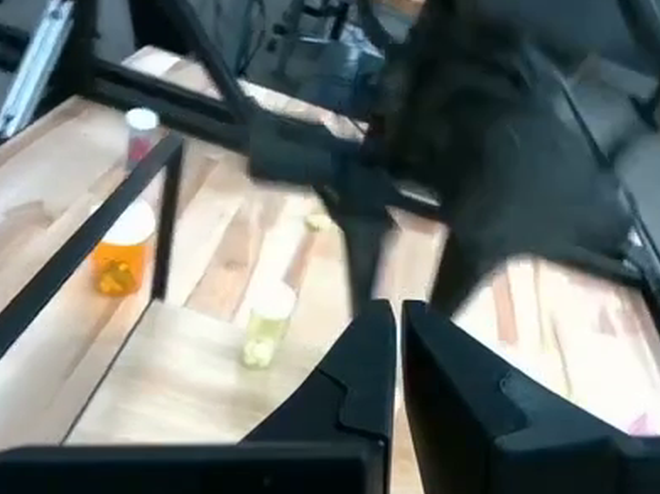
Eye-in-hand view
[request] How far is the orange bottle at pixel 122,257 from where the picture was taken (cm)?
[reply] 42.0
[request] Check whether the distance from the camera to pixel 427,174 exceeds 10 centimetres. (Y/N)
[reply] Y
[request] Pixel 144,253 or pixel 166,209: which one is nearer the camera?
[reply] pixel 166,209
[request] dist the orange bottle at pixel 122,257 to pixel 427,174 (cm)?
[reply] 27.6
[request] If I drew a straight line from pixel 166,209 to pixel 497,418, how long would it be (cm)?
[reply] 30.7
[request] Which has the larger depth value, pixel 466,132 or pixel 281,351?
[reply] pixel 281,351
